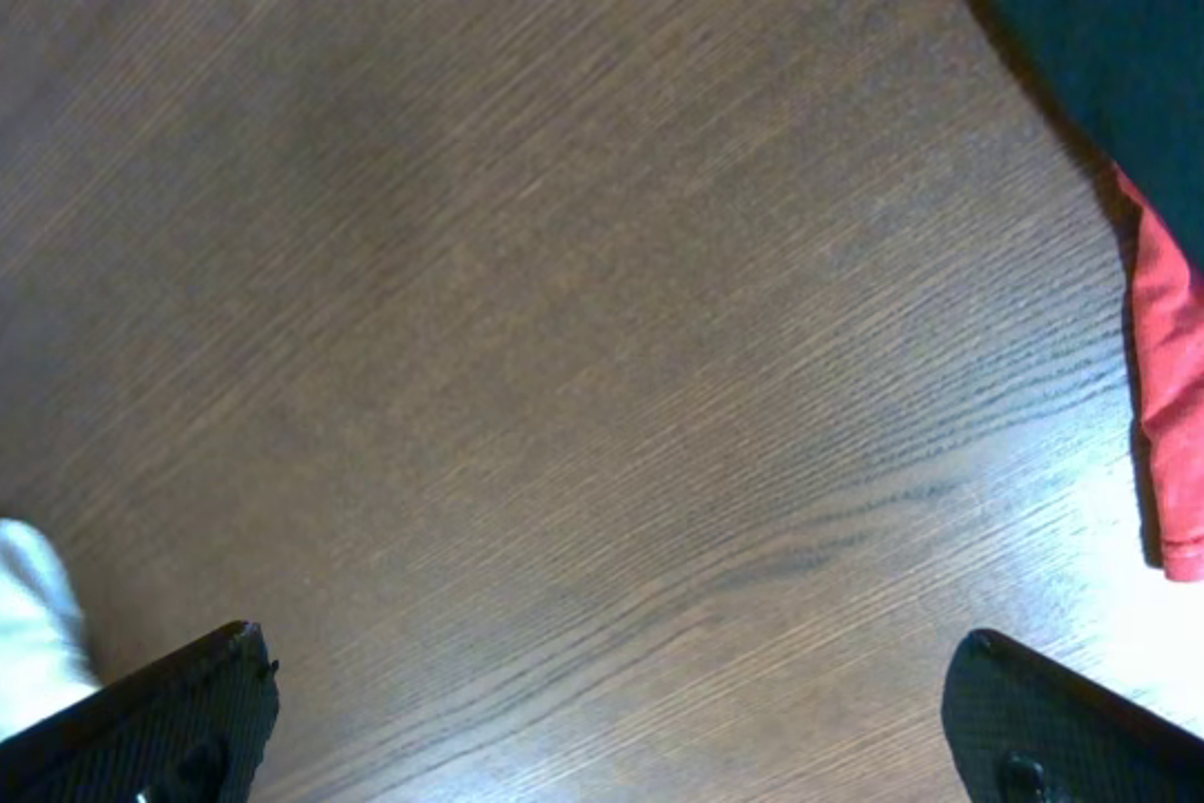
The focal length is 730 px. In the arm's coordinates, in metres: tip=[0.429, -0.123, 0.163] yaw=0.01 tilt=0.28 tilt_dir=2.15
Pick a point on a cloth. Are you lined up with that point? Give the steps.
Cloth: at (1187, 81)
Going straight down, the gripper lands at: (684, 408)
Offset right in the picture: about 0.140 m
Offset up in the picture: about 0.102 m
Picture right, in the arm's axes = (cos(yaw), sin(yaw)) = (cos(0.01), sin(0.01)) = (1.000, 0.010)
Picture up, in the arm's axes = (-sin(yaw), cos(yaw)) = (-0.010, 1.000)
Move = offset right * picture right + offset up * picture up = 0.140 * (1.000, 0.010) + 0.102 * (-0.010, 1.000) = (0.139, 0.103) m
Goal = tip + move = (0.429, -0.123) + (0.139, 0.103) = (0.568, -0.020) m
Length of the move = sqrt(0.139^2 + 0.103^2) = 0.173 m
Lined up (within 0.02 m)? 0.173 >= 0.02, so no
